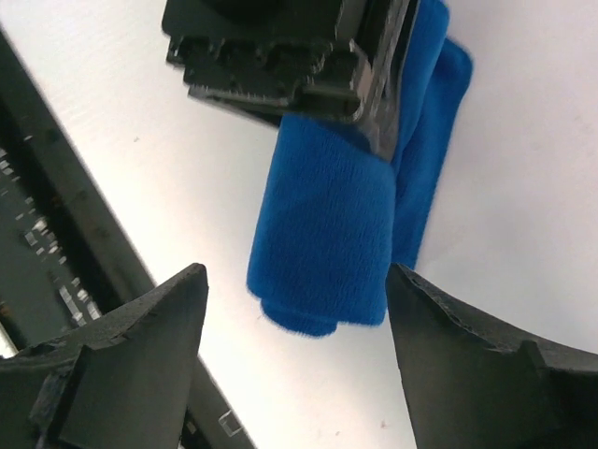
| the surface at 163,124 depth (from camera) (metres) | 0.220 |
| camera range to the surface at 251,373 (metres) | 0.225 |
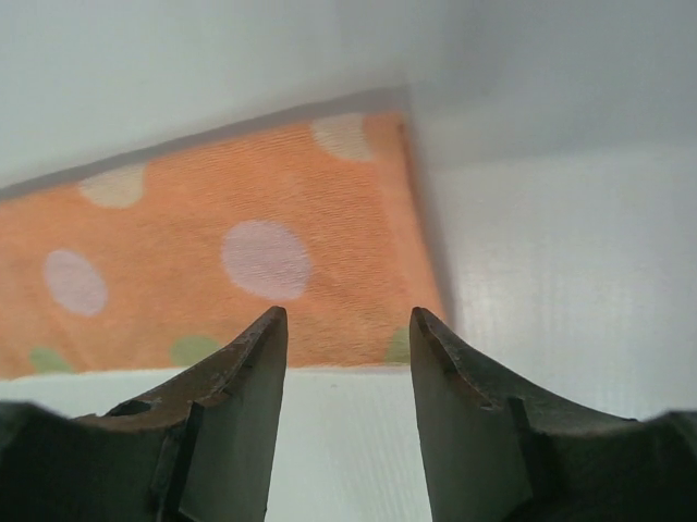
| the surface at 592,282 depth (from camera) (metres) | 0.187 |
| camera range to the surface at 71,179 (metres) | 0.261 |
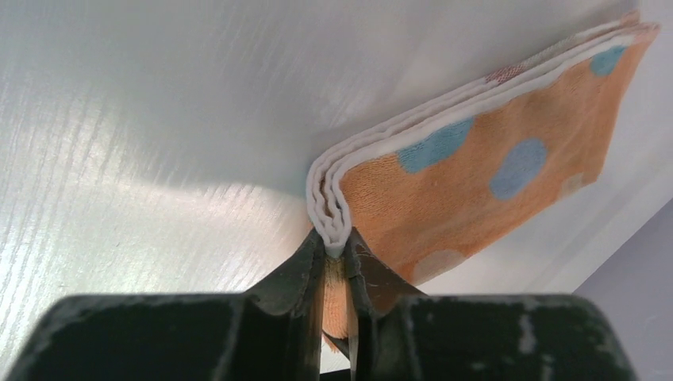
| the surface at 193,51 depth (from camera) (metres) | 0.106 |
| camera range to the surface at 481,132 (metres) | 0.179 |
